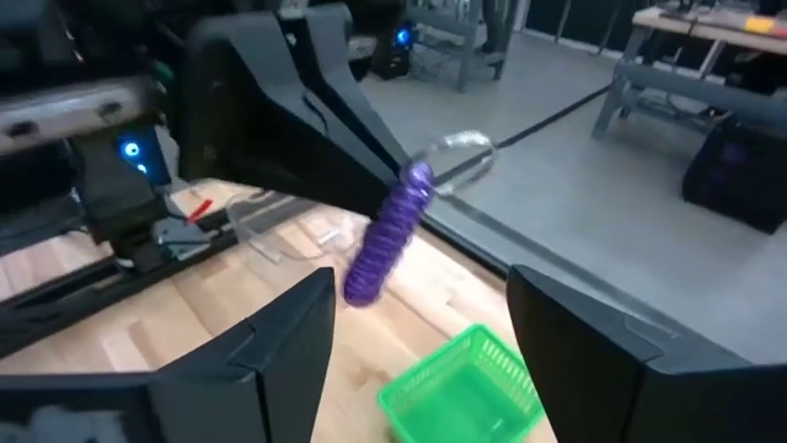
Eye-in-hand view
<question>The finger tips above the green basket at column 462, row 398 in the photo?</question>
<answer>yes</answer>
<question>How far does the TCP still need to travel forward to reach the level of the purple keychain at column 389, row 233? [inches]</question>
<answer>0.6 in</answer>
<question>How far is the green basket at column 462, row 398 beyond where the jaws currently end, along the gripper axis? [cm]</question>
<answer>24.9 cm</answer>
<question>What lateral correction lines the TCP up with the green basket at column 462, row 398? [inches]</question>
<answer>2.7 in to the right</answer>
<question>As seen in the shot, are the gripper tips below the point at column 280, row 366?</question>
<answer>no</answer>
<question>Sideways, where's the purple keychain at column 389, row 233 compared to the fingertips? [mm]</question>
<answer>11 mm to the left</answer>
